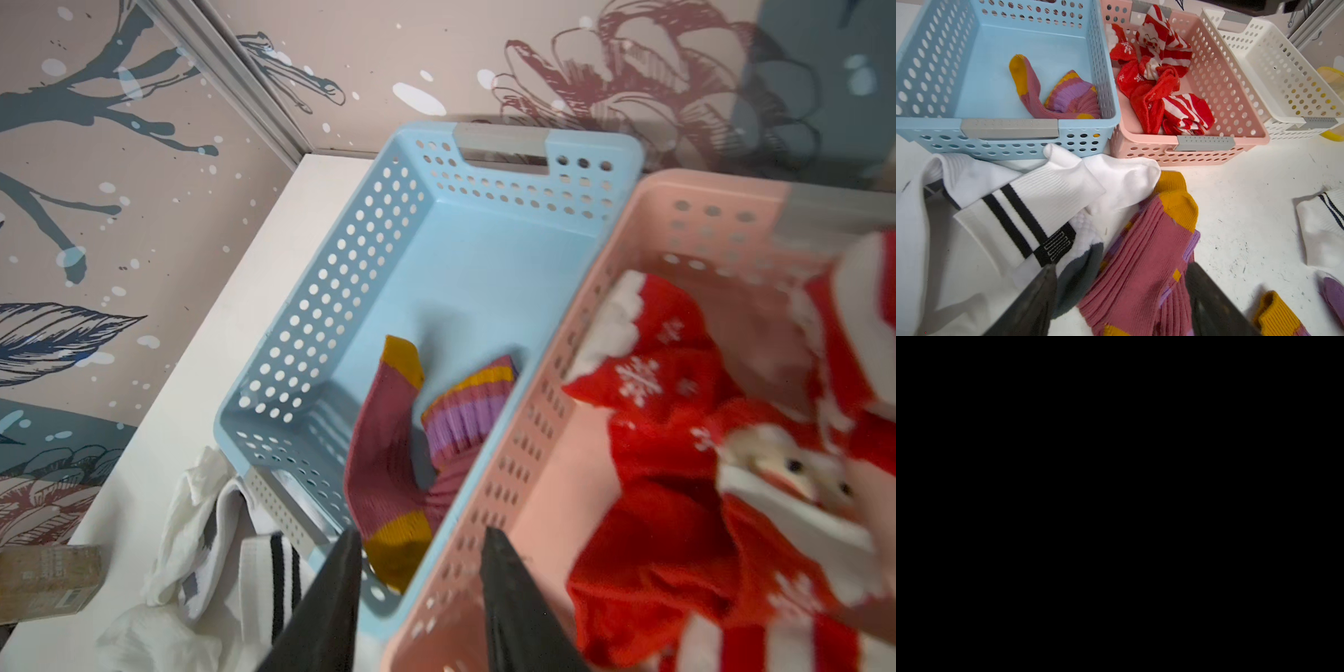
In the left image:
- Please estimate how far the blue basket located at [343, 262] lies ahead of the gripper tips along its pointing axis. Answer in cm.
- 26.8 cm
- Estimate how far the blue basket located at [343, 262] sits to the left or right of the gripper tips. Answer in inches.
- left 2.7 in
